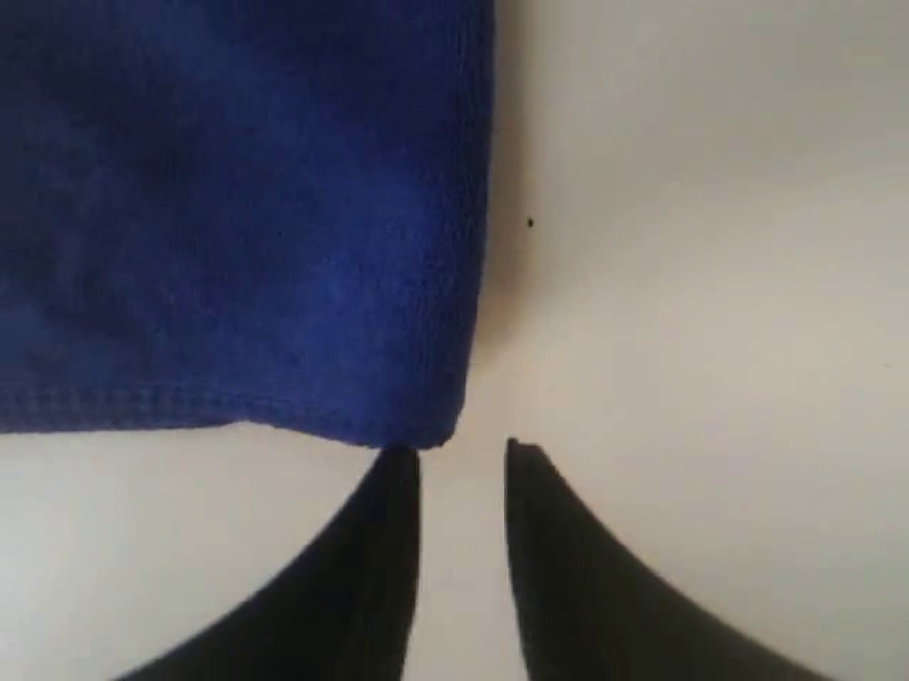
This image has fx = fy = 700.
The sideways and vertical offset from the gripper's axis to the blue towel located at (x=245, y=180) is 4.3 centimeters to the left and 4.7 centimeters up.
The approach-axis offset between the TCP and the blue towel is 4.0 centimeters.
